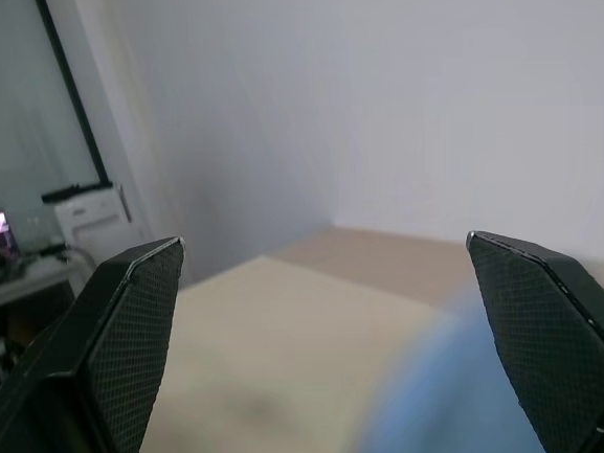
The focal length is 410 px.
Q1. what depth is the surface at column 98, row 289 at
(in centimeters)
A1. 6.8 centimeters

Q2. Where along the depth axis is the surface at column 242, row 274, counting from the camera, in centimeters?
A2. 77.6 centimeters

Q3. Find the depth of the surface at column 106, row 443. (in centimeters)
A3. 6.0 centimeters

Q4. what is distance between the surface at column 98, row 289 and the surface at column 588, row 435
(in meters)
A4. 0.080 meters

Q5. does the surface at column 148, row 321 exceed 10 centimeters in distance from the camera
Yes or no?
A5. no

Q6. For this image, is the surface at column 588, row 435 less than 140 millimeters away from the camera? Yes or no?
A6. yes

